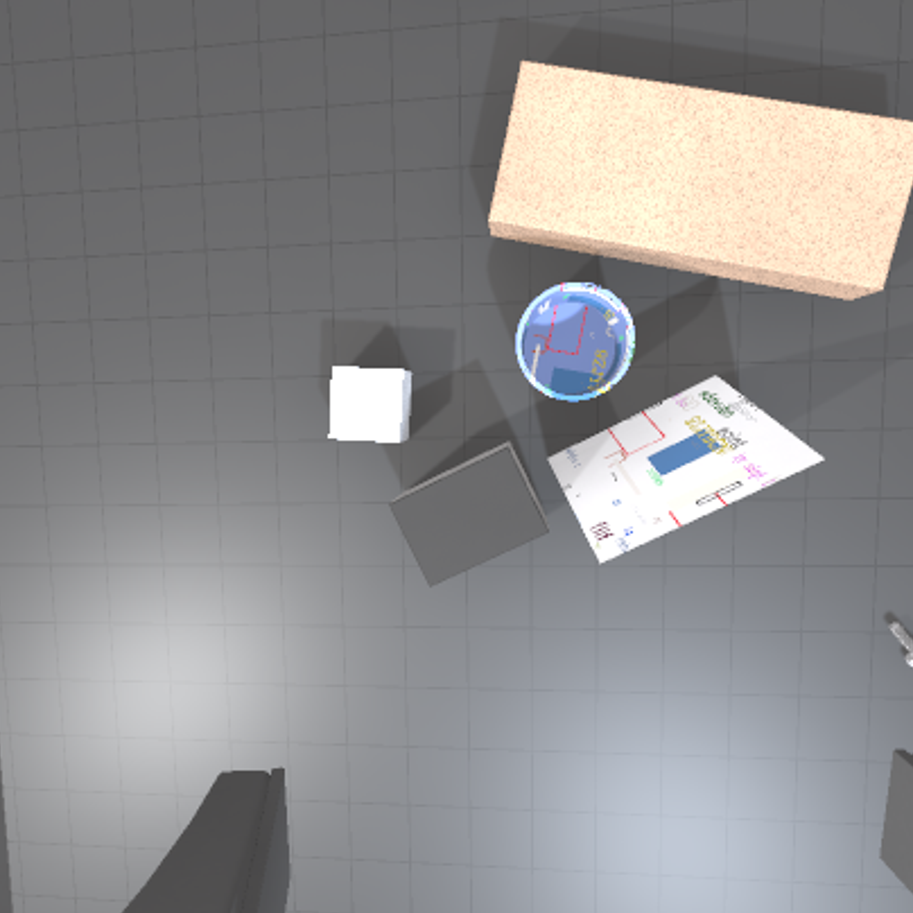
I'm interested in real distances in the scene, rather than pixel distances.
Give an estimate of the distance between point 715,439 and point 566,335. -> 95 mm
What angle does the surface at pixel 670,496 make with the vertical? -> 20 deg
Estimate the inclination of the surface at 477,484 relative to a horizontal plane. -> 0 deg
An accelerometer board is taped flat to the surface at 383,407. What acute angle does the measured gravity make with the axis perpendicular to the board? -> 0 deg
